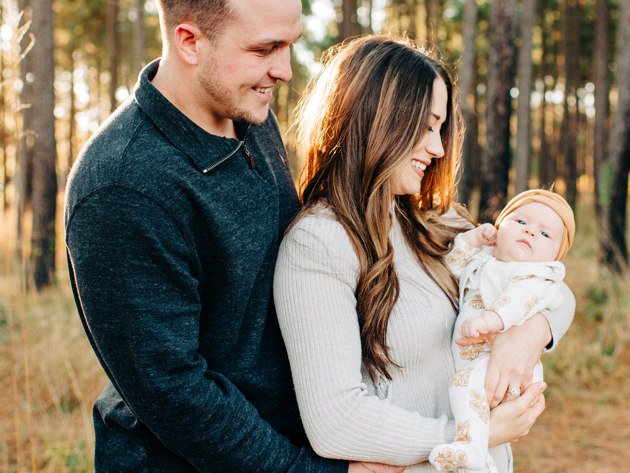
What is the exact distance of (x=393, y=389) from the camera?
1.74 meters

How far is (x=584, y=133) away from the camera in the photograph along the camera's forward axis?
96.1ft

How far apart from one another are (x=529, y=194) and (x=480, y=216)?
4.81m

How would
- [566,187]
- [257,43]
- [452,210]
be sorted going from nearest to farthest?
1. [257,43]
2. [452,210]
3. [566,187]

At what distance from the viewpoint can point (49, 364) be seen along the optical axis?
530 cm

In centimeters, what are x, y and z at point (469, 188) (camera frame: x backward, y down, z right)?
(-1343, -106, 344)

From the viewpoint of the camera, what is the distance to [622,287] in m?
7.12

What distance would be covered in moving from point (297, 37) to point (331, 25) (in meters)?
25.0

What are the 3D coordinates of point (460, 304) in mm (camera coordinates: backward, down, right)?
(-1933, 217, 468)

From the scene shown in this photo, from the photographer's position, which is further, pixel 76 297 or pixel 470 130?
pixel 470 130

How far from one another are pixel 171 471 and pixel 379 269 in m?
0.75

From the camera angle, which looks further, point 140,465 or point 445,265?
point 445,265

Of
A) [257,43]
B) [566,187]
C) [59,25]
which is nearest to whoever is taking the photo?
[257,43]

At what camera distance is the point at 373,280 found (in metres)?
1.68

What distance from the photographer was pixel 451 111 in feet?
6.67

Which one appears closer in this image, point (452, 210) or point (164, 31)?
point (164, 31)

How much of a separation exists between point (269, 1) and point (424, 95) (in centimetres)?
53

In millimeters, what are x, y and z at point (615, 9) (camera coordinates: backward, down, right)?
(-20338, -7892, 10421)

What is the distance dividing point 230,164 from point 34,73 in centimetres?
789

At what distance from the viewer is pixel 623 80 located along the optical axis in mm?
8545

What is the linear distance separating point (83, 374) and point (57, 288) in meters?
3.50

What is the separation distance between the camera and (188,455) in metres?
1.51

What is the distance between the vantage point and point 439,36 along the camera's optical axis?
836 inches
